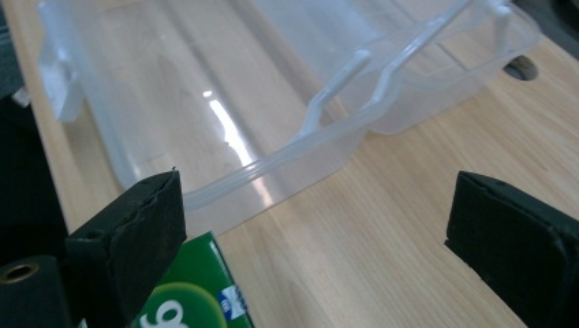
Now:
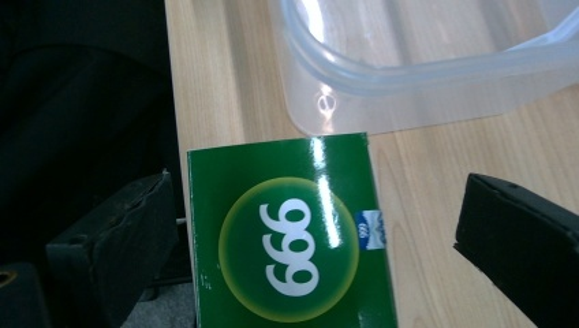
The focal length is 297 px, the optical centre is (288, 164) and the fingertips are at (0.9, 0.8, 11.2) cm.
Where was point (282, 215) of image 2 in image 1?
[160, 317]
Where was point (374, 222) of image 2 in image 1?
[233, 295]
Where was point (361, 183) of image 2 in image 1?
[215, 270]
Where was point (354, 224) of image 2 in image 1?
[217, 303]
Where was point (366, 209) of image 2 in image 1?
[225, 288]
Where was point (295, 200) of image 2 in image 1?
[168, 301]
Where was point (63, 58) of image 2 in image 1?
out of view
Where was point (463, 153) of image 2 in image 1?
[325, 207]
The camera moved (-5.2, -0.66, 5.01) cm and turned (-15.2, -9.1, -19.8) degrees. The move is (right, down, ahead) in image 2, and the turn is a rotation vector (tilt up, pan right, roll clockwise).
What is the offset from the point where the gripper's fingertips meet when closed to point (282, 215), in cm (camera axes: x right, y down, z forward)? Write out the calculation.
Same point in image 1: (160, 317)
Lens distortion: small
With the camera's turn undone = (160, 317) rotated by (15.2, 9.1, 19.8) degrees = (194, 186)
Disparity in x = 194 - 282 = -88 px
Pixels from centre = 194 - 288 = -94 px
Depth = (focal length * move right - pixels from centre * move ahead) / disparity = (297 * (-5.2) - (-94) * 5.01) / (-88) = (-1544.4 - (-470.94)) / (-88) = -1073.46 / (-88) = 12.2 cm
Right of the camera = (x - centre x) * depth / focal length = (282 - 288) * 12.2 / 297 = -0.2 cm
Down from the camera = (y - centre y) * depth / focal length = (215 - 164) * 12.2 / 297 = 2.1 cm
Offset = (right, down, depth) - fingertips = (-0.2, 2.1, 12.2) - (0.9, 0.8, 11.2) = (-1.1, 1.3, 1.0) cm
If I closed now, would that point be between the fingertips? maybe
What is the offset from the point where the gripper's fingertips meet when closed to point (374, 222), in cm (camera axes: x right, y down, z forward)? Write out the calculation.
Same point in image 1: (233, 295)
Lens distortion: small
With the camera's turn undone = (233, 295) rotated by (15.2, 9.1, 19.8) degrees = (258, 193)
Disparity in x = 258 - 374 = -116 px
Pixels from centre = 258 - 288 = -30 px
Depth = (focal length * move right - pixels from centre * move ahead) / disparity = (297 * (-5.2) - (-30) * 5.01) / (-116) = (-1544.4 - (-150.3)) / (-116) = -1394.1 / (-116) = 12.0 cm
Right of the camera = (x - centre x) * depth / focal length = (374 - 288) * 12.0 / 297 = 3.5 cm
Down from the camera = (y - centre y) * depth / focal length = (222 - 164) * 12.0 / 297 = 2.3 cm
Offset = (right, down, depth) - fingertips = (3.5, 2.3, 12.0) - (0.9, 0.8, 11.2) = (2.6, 1.5, 0.8) cm
If I closed now, would that point be between the fingertips? maybe
